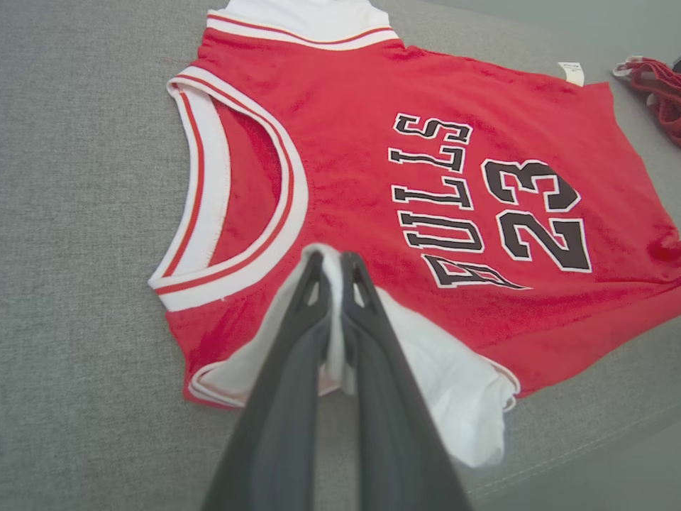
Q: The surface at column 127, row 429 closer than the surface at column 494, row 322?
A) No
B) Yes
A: B)
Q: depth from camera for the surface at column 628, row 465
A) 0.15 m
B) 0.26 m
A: B)
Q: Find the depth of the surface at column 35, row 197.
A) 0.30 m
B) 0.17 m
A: B)
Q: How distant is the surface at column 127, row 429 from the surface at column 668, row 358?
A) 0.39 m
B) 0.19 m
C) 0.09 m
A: A)
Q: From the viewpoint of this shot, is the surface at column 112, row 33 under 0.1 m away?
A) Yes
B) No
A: B)
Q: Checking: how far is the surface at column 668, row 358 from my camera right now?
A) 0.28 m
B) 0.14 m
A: A)
